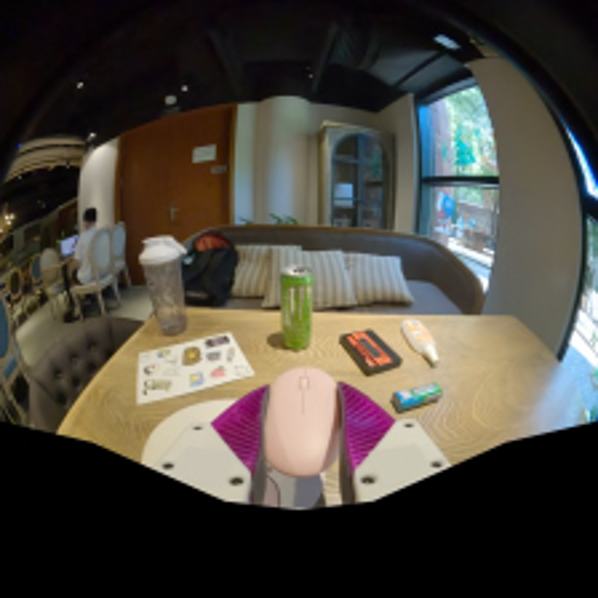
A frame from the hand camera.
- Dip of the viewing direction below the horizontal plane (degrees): 24°
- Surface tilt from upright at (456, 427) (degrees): 90°
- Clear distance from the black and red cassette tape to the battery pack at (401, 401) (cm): 6.6 centimeters
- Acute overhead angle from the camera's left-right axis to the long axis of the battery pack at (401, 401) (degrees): 6°
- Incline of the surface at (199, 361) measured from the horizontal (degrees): 1°
